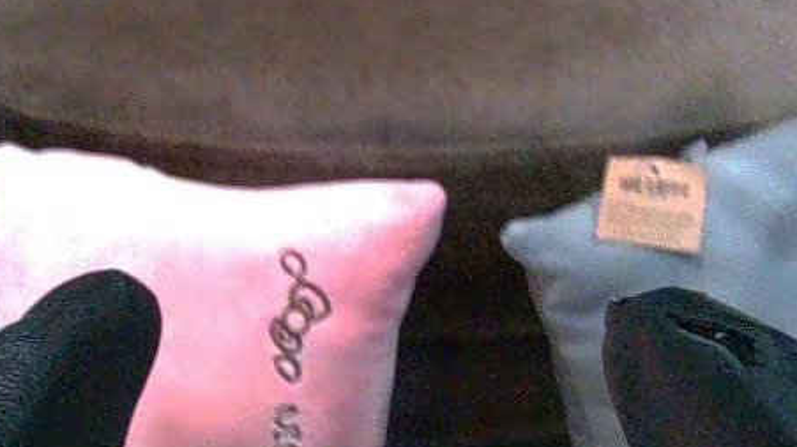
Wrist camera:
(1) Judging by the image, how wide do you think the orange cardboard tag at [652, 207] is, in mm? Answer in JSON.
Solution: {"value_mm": 42}
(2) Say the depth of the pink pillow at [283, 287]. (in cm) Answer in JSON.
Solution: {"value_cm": 34.4}
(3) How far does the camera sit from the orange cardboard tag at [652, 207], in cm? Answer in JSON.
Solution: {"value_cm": 31.4}
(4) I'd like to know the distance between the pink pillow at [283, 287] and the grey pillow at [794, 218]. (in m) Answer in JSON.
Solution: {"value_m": 0.228}
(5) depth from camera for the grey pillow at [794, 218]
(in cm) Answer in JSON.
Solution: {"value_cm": 31.1}
